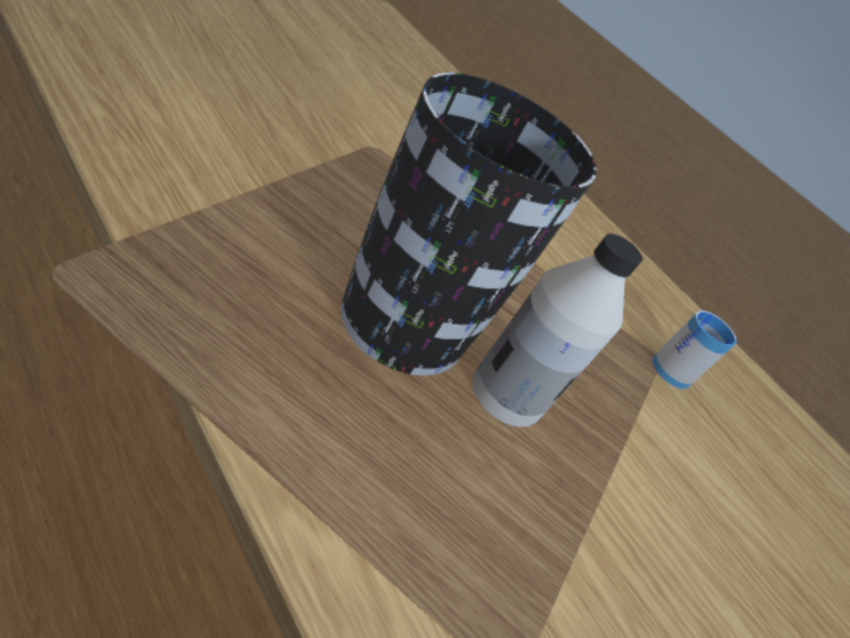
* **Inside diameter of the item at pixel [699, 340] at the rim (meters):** 0.042
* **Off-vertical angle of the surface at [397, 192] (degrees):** 1
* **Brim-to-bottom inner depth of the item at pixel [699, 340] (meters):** 0.066
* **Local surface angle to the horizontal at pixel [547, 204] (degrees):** 90
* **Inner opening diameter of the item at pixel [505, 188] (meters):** 0.124
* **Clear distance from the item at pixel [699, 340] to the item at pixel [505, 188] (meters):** 0.220
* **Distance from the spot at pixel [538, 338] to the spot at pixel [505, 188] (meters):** 0.125
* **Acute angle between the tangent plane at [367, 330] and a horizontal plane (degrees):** 85
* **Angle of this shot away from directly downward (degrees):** 51
